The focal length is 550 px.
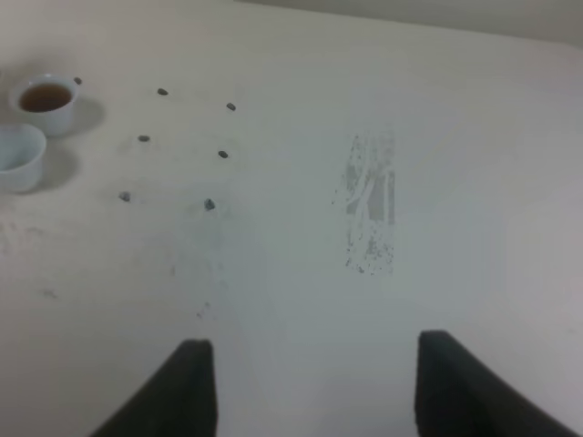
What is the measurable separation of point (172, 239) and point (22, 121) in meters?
0.18

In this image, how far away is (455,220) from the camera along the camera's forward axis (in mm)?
492

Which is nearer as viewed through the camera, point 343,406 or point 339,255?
point 343,406

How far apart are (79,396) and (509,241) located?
359mm

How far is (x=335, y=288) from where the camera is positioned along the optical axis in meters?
0.43

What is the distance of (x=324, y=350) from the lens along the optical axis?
0.40 metres

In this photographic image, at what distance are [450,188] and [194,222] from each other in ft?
0.78

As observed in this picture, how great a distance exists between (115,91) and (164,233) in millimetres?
191

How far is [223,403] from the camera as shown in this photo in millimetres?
366

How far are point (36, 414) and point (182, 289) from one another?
12.5cm

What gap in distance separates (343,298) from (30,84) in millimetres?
337

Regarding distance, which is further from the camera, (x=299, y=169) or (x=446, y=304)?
(x=299, y=169)

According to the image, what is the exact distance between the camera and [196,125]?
1.769 feet

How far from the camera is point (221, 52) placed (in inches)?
24.42

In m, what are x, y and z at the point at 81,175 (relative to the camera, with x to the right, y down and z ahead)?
(-0.184, -0.038, 0.484)

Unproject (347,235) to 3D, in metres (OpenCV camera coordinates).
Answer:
(0.046, 0.014, 0.469)

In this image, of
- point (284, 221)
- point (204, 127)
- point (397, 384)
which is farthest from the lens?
point (204, 127)

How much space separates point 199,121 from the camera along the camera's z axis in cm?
54.4

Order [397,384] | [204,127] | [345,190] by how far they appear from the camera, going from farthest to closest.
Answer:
[204,127], [345,190], [397,384]

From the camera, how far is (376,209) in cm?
49.1

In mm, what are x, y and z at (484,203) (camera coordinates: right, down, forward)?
(174, -15, 509)

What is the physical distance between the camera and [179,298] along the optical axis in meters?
0.41
